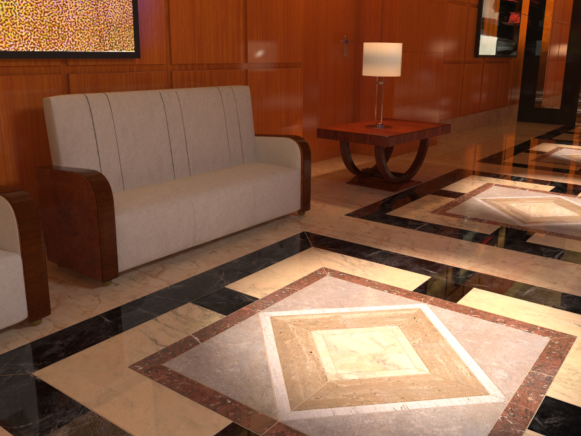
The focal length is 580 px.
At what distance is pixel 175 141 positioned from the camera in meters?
3.70

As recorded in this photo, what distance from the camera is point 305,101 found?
5.98 m

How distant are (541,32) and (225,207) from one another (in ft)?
27.5

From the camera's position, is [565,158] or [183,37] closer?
[183,37]

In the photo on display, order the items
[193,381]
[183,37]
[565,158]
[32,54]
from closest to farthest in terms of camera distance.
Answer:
[193,381] < [32,54] < [183,37] < [565,158]

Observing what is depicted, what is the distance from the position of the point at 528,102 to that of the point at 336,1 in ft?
18.1

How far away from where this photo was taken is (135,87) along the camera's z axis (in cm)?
381

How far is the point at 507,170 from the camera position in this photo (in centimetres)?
600

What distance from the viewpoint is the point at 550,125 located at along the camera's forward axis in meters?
9.77

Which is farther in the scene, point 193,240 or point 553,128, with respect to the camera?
point 553,128

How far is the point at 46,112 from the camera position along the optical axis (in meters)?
3.10

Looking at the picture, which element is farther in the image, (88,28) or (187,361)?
(88,28)

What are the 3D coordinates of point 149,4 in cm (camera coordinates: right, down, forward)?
(-93, -141, 377)

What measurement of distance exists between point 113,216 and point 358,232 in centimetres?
168

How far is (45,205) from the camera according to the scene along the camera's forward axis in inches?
123

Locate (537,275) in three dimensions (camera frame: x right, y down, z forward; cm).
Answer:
(138, 32, 320)

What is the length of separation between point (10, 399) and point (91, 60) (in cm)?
218

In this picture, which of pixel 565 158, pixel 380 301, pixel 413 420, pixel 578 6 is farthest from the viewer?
pixel 578 6

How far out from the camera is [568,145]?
7657 millimetres

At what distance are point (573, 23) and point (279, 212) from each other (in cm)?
791

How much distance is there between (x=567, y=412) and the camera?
78.5 inches

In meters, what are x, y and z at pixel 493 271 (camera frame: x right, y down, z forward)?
(1.15, 0.30, 3.24)

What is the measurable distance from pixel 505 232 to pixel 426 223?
54 centimetres
